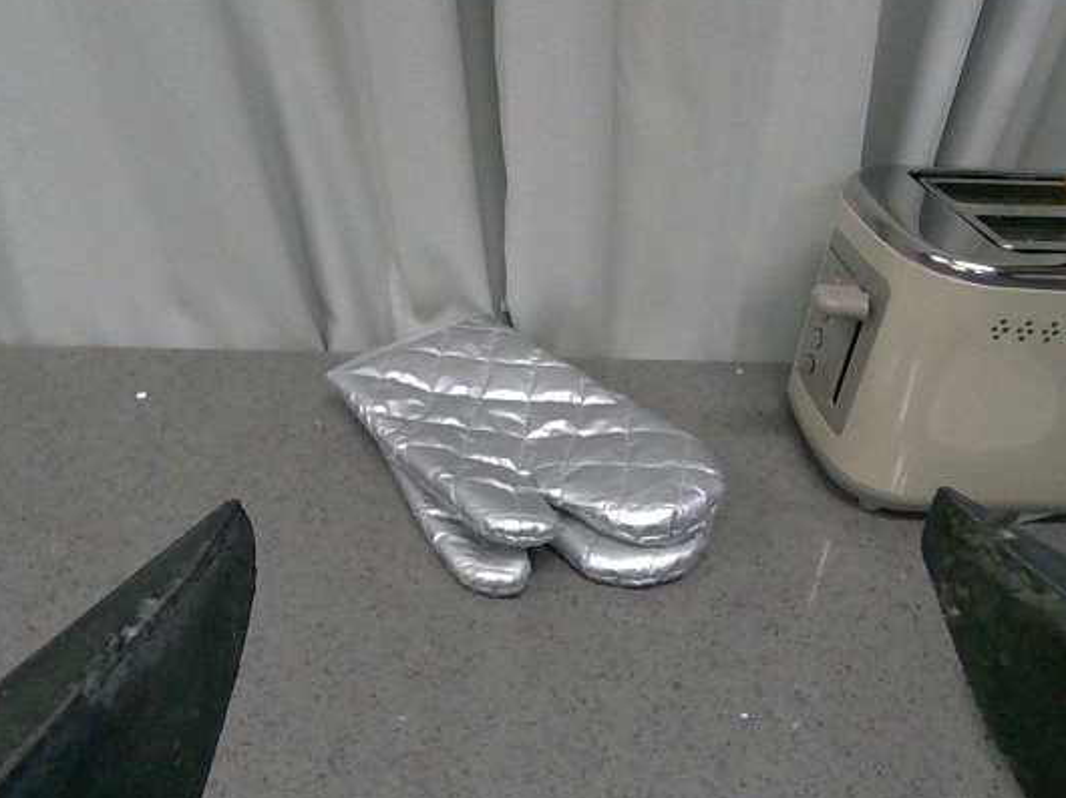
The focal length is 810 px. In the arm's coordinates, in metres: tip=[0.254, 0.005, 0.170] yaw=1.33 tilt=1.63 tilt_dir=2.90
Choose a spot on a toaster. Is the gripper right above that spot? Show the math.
Toaster: pixel (972, 358)
Going straight down, the gripper lands: below the picture
Error right in the picture ~ 0.258 m
Error up in the picture ~ 0.318 m
Picture right, in the arm's axes = (cos(yaw), sin(yaw)) = (cos(1.33), sin(1.33)) = (0.238, 0.971)
Picture up, in the arm's axes = (-sin(yaw), cos(yaw)) = (-0.971, 0.238)
Move = error right * picture right + error up * picture up = 0.258 * (0.238, 0.971) + 0.318 * (-0.971, 0.238) = (-0.247, 0.326) m
Target = tip + move = (0.254, 0.005) + (-0.247, 0.326) = (0.007, 0.331) m
Length of the move = sqrt((-0.247)**2 + 0.326**2) = 0.409 m
Lined up (within 0.02 m)? 0.409 >= 0.02, so no
